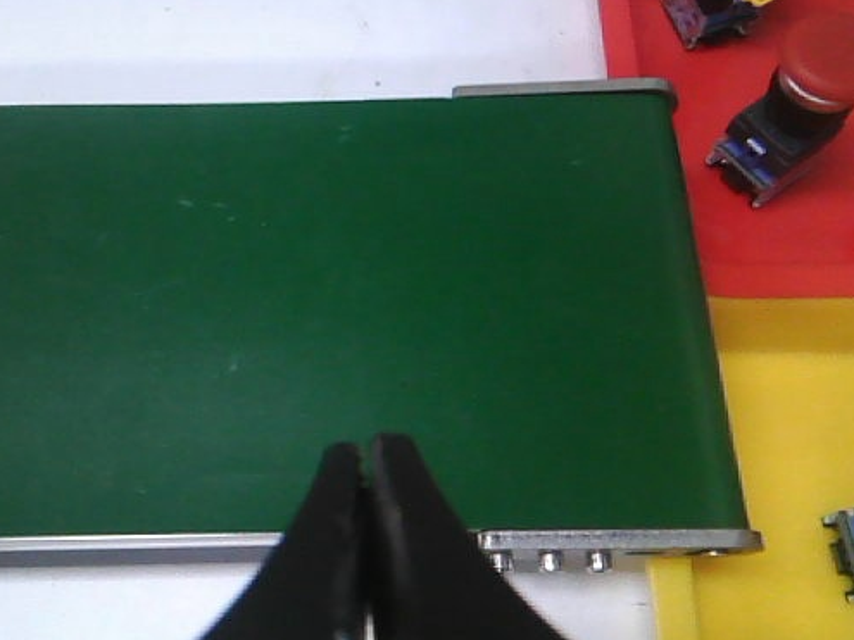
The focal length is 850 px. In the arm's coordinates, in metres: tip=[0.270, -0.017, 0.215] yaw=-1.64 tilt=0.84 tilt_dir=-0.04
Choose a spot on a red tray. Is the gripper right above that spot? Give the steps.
Red tray: pixel (839, 233)
Where the gripper would land: (405, 613)
Offset right in the image ~ 0.183 m
Offset up in the image ~ 0.150 m
Image right, in the arm's axes = (cos(yaw), sin(yaw)) = (cos(-1.64), sin(-1.64)) = (-0.069, -0.998)
Image up, in the arm's axes = (-sin(yaw), cos(yaw)) = (0.998, -0.069)
Move = offset right * image right + offset up * image up = 0.183 * (-0.069, -0.998) + 0.150 * (0.998, -0.069) = (0.137, -0.193) m
Target = tip + move = (0.270, -0.017) + (0.137, -0.193) = (0.407, -0.210) m
Length of the move = sqrt(0.137**2 + (-0.193)**2) = 0.237 m
Lined up (within 0.02 m)? 0.237 >= 0.02, so no
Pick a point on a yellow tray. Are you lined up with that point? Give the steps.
Yellow tray: pixel (758, 630)
Where the gripper would land: (405, 613)
Offset right in the image ~ 0.118 m
Offset up in the image ~ -0.001 m
Image right, in the arm's axes = (cos(yaw), sin(yaw)) = (cos(-1.64), sin(-1.64)) = (-0.069, -0.998)
Image up, in the arm's axes = (-sin(yaw), cos(yaw)) = (0.998, -0.069)
Move = offset right * image right + offset up * image up = 0.118 * (-0.069, -0.998) + (-0.001) * (0.998, -0.069) = (-0.009, -0.118) m
Target = tip + move = (0.270, -0.017) + (-0.009, -0.118) = (0.261, -0.135) m
Length of the move = sqrt((-0.009)**2 + (-0.118)**2) = 0.118 m
Lined up (within 0.02 m)? 0.118 >= 0.02, so no
